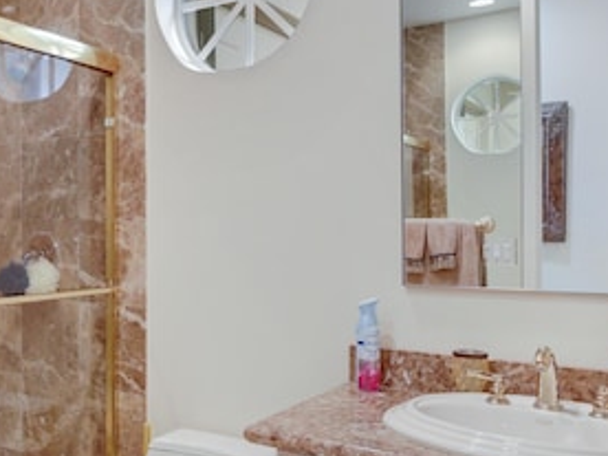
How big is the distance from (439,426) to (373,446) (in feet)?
0.51

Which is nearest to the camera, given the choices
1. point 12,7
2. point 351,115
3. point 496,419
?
point 496,419

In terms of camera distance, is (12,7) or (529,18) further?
(12,7)

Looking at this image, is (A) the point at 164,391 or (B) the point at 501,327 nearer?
(B) the point at 501,327

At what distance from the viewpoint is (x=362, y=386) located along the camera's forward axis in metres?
1.87

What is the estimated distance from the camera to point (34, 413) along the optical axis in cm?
232

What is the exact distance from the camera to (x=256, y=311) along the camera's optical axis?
2.16m

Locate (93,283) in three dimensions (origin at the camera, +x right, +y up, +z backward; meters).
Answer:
(-0.76, -0.20, -2.37)

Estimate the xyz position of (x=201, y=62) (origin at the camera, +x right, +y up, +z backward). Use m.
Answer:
(-0.37, 0.58, -2.42)

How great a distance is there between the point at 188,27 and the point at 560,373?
1.61 metres

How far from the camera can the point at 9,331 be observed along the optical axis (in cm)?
223

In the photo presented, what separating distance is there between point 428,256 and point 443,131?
1.09 ft

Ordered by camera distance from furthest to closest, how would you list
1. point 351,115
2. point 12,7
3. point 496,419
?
point 12,7 → point 351,115 → point 496,419

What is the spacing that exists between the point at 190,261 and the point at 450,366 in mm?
874

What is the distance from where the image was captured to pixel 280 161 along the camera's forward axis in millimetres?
2132

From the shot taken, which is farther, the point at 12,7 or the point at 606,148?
the point at 12,7

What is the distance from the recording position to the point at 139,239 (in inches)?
93.2

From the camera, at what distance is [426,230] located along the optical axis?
1954 millimetres

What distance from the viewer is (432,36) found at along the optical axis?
1960mm

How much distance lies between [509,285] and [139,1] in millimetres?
1529

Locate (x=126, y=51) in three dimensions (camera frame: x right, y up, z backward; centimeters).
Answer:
(-64, 63, -242)

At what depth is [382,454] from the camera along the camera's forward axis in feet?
4.40

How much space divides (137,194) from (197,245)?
0.32 m
